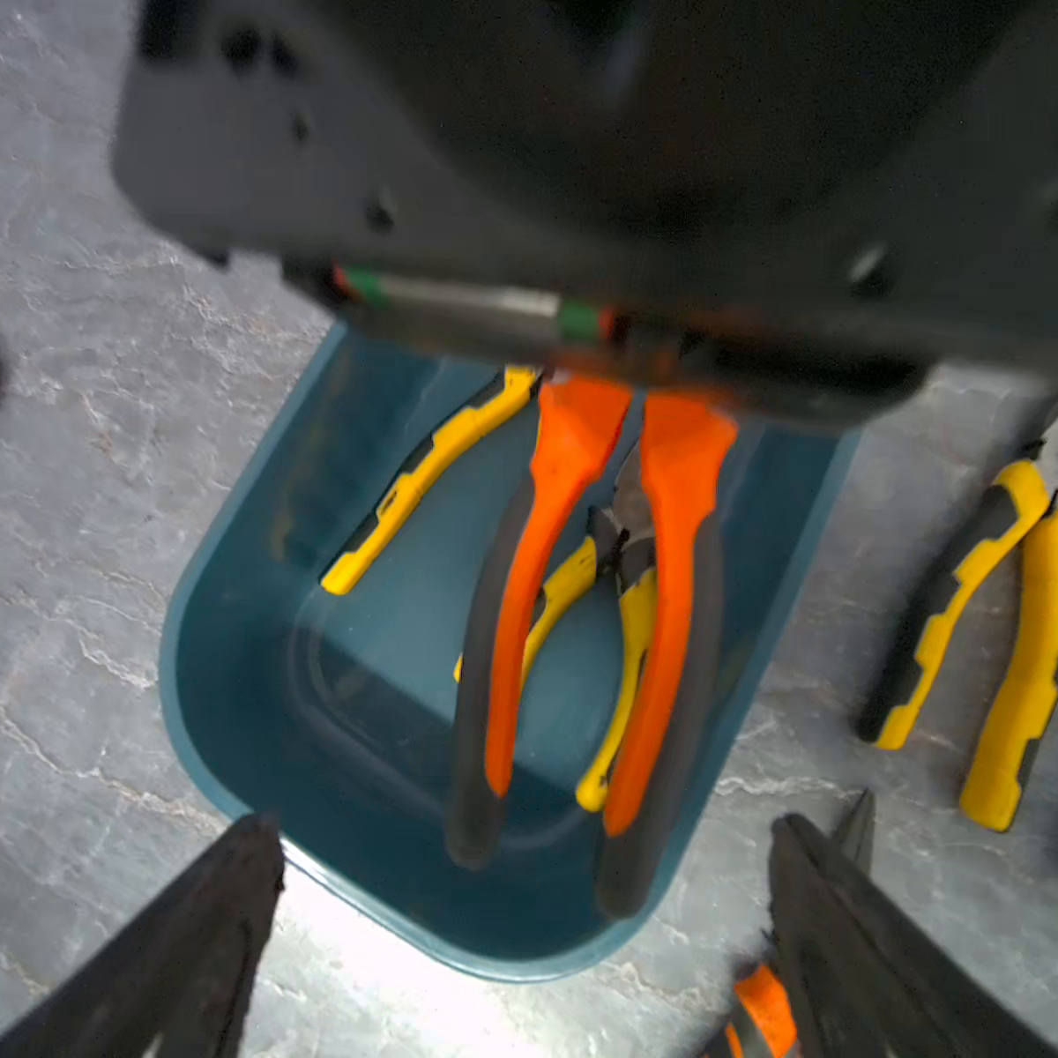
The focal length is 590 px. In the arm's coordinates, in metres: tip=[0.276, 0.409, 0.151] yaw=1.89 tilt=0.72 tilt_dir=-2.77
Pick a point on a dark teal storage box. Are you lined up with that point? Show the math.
Dark teal storage box: at (305, 681)
Going straight down, the gripper lands at: (530, 751)
Error right in the picture ≈ -0.088 m
Error up in the picture ≈ 0.024 m
Picture right, in the arm's axes = (cos(yaw), sin(yaw)) = (cos(1.89), sin(1.89)) = (-0.314, 0.949)
Picture up, in the arm's axes = (-sin(yaw), cos(yaw)) = (-0.949, -0.314)
Move = error right × picture right + error up × picture up = -0.088 × (-0.314, 0.949) + 0.024 × (-0.949, -0.314) = (0.005, -0.091) m
Target = tip + move = (0.276, 0.409) + (0.005, -0.091) = (0.281, 0.318) m
Length of the move = √(0.005² + (-0.091)²) = 0.091 m
Lined up (within 0.02 m)? 0.091 ≥ 0.02, so no
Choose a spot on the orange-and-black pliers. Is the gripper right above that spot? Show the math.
Orange-and-black pliers: at (681, 648)
Going straight down, the gripper lands at: (530, 751)
Error right in the picture ≈ 0.033 m
Error up in the picture ≈ 0.031 m
Picture right, in the arm's axes = (cos(yaw), sin(yaw)) = (cos(1.89), sin(1.89)) = (-0.314, 0.949)
Picture up, in the arm's axes = (-sin(yaw), cos(yaw)) = (-0.949, -0.314)
Move = error right × picture right + error up × picture up = 0.033 × (-0.314, 0.949) + 0.031 × (-0.949, -0.314) = (-0.040, 0.022) m
Target = tip + move = (0.276, 0.409) + (-0.040, 0.022) = (0.236, 0.431) m
Length of the move = √((-0.040)² + 0.022²) = 0.046 m
Lined up (within 0.02 m)? 0.046 ≥ 0.02, so no
